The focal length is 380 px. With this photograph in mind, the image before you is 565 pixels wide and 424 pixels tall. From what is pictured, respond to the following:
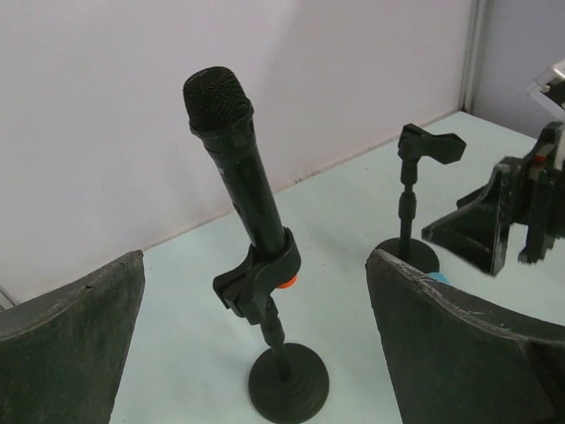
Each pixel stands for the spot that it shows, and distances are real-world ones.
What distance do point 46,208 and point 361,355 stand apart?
59.4cm

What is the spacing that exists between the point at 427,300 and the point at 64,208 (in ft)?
2.403

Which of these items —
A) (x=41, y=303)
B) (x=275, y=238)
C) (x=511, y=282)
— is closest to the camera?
(x=41, y=303)

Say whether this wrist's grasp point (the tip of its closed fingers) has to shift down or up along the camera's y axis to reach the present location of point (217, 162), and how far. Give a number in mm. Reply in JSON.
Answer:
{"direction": "up", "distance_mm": 58}

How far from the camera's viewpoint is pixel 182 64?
0.657 metres

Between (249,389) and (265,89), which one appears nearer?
(249,389)

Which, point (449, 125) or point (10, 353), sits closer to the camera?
point (10, 353)

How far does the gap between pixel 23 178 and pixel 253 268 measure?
0.501 m

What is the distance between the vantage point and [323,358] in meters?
0.542

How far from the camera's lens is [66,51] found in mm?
566

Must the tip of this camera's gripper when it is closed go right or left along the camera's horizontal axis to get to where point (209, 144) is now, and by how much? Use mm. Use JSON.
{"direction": "left", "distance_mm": 43}

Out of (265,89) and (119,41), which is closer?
(119,41)

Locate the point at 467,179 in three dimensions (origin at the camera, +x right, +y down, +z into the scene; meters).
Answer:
(0.376, -0.066, 0.797)

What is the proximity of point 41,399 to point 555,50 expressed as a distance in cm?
103.0

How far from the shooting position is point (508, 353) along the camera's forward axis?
2.68 inches

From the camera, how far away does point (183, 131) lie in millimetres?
718

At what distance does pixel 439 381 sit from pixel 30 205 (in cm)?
74.3

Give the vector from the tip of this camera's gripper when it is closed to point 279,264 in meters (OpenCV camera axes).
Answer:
(0.007, 0.033, 0.228)

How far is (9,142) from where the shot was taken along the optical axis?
0.586 meters

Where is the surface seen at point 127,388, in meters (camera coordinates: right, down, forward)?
(-0.230, 0.261, 0.547)

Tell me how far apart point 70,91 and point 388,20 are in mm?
644

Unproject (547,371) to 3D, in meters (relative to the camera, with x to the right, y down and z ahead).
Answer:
(0.040, 0.024, 0.059)

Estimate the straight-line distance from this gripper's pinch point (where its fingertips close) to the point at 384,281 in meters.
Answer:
0.049

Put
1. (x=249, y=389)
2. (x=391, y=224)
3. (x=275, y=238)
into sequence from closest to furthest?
(x=275, y=238)
(x=249, y=389)
(x=391, y=224)

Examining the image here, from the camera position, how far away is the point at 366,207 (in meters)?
0.783

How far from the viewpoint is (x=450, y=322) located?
0.087 meters

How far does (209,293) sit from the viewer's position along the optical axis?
667mm
